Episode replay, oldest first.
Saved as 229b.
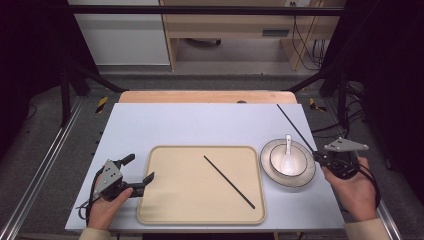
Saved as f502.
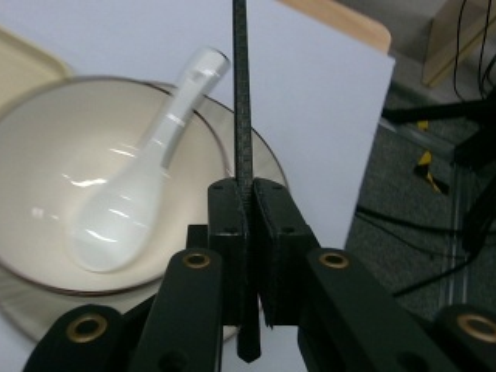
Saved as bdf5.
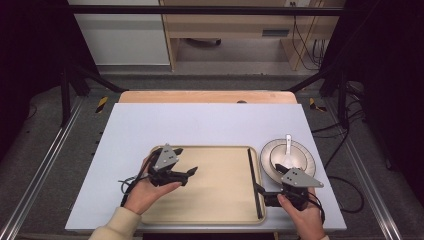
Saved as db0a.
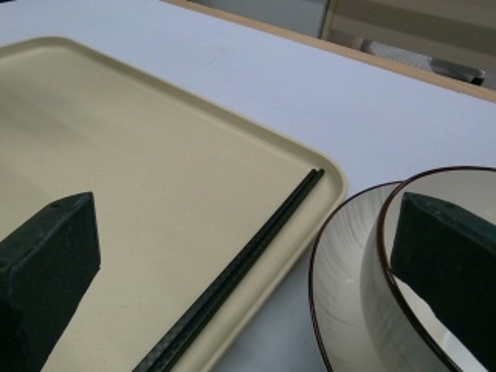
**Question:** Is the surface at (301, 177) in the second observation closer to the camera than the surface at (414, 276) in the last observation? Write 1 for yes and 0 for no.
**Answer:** 0

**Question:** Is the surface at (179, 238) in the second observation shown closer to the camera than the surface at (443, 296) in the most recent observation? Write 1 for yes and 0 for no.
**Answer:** 0

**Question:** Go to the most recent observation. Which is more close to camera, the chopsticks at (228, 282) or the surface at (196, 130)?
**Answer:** The chopsticks at (228, 282).

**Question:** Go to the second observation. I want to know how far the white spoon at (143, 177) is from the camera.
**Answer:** 17.5 cm.

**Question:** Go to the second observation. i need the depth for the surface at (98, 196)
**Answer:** 17.5 cm.

